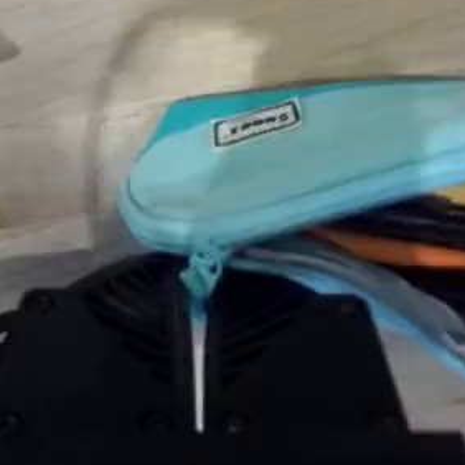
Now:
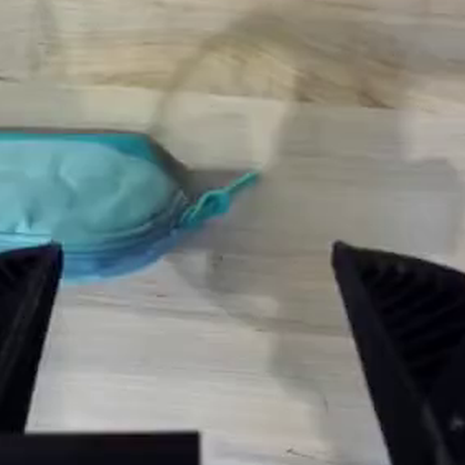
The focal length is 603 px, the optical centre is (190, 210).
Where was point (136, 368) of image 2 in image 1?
out of view
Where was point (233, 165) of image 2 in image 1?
out of view
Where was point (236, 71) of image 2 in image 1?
out of view
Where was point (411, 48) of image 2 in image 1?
out of view
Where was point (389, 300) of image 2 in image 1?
on the gripper
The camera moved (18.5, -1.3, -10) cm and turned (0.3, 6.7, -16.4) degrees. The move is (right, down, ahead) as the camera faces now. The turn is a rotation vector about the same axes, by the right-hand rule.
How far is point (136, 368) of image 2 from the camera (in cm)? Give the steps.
In image 1: out of view, so can't triangulate
Depth by eye ≈ 37.8 cm
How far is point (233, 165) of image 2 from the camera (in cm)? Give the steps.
In image 1: out of view, so can't triangulate
Depth by eye ≈ 35.1 cm
